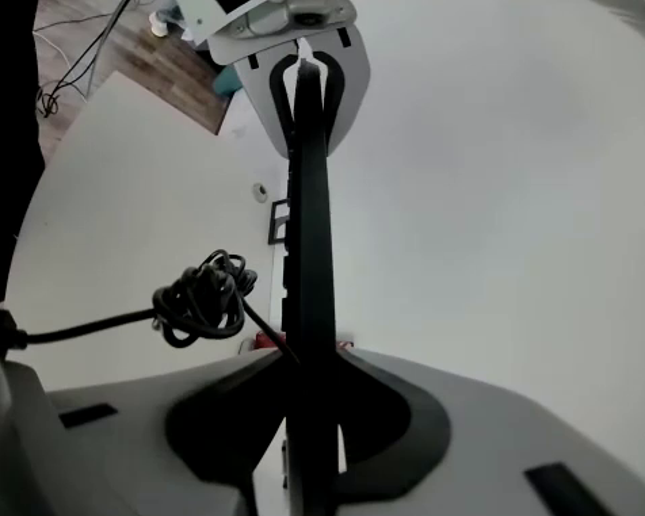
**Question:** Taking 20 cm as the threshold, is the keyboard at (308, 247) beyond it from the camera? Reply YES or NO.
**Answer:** NO

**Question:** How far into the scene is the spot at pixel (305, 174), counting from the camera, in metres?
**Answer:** 0.117 m

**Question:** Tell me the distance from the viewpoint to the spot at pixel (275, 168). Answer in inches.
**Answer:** 29.5 in

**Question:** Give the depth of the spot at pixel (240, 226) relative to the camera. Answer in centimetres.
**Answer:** 56.5 cm

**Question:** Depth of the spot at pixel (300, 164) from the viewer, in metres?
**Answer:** 0.119 m

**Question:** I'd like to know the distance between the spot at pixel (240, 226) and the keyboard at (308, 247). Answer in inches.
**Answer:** 20.5 in

